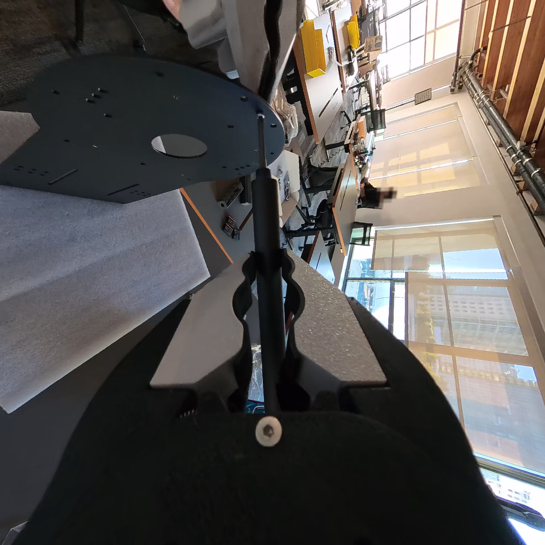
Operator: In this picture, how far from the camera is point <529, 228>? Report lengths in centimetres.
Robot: approx. 354.7 centimetres
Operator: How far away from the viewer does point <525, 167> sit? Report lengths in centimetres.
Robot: approx. 350.1 centimetres
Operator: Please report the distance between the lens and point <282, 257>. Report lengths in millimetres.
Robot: approx. 137 millimetres
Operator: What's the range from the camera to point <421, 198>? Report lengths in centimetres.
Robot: approx. 491.3 centimetres
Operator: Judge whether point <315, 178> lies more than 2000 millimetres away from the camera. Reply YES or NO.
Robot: YES
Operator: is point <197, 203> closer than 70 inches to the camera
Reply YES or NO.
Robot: YES
